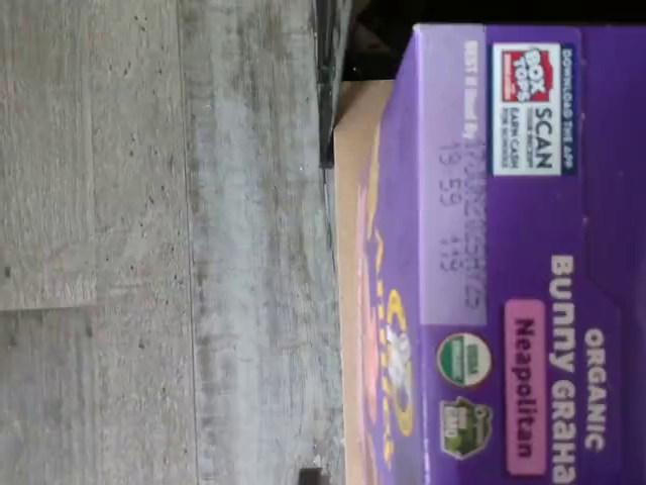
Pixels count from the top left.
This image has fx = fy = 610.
<question>Work out how far the point at [306, 80] is from the camera's viewpoint. I need it in millimetres. Just the number.</question>
<answer>393</answer>
<question>Does the point at [338, 245] sit beyond the 720 millimetres mark from the camera?</question>
<answer>Nope.</answer>
<question>What's nearer the camera in this picture, the point at [288, 280] or the point at [544, 368]?</question>
<answer>point at [544, 368]</answer>
